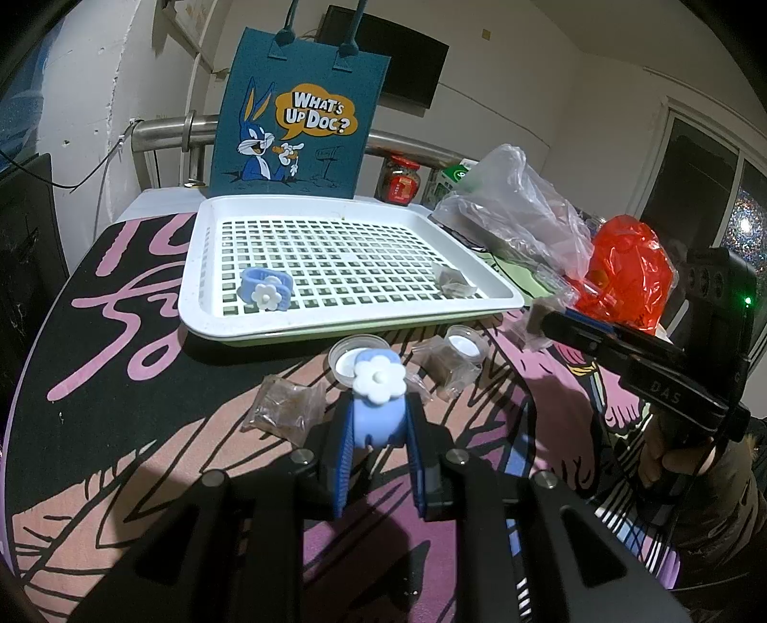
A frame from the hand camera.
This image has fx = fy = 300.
To grasp the white flower at column 379, row 379, what opening width is needed? Use a full sentence.
The white flower at column 379, row 379 is approximately 0.8 in in width.
Give me the depth of the white flower at column 379, row 379. Use a full sentence.
The distance between the lens and the white flower at column 379, row 379 is 4.4 in.
how far is it the white slotted tray at column 358, row 260 to the white flower at column 379, row 379
Use a full sentence.
Measured in 3D, the distance from the white slotted tray at column 358, row 260 to the white flower at column 379, row 379 is 8.5 in.
Depth estimate for the red plastic bag, please. Use a full sentence.
The red plastic bag has a depth from the camera of 14.3 in.
I want to know how far the white slotted tray is from the camera. Use a full sentence.
In camera coordinates, the white slotted tray has a depth of 12.1 in.
